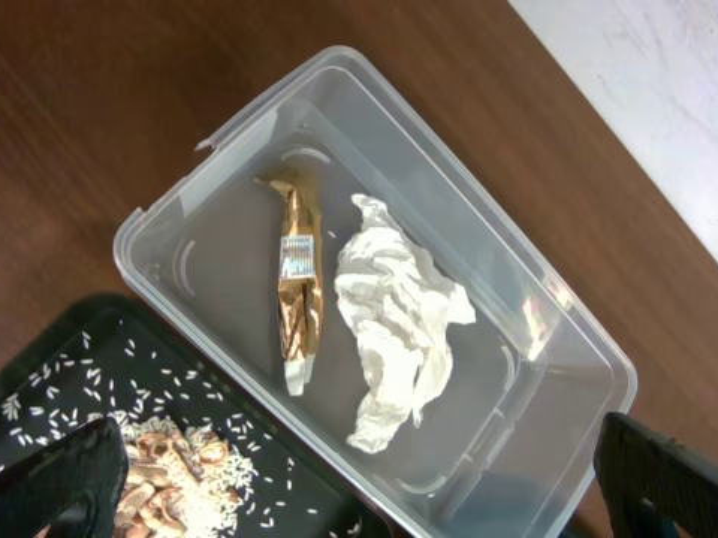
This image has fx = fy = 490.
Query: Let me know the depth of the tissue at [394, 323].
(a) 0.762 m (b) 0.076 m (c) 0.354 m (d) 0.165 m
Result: (c) 0.354 m
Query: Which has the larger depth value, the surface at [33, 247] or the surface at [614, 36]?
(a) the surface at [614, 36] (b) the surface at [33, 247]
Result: (a) the surface at [614, 36]
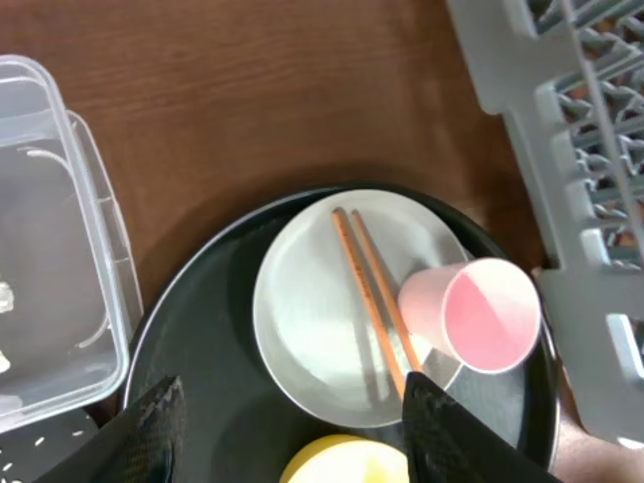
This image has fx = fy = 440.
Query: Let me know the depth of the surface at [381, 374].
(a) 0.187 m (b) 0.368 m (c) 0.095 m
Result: (b) 0.368 m
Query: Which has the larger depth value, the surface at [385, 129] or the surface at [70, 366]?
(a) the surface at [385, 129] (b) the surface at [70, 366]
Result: (a) the surface at [385, 129]
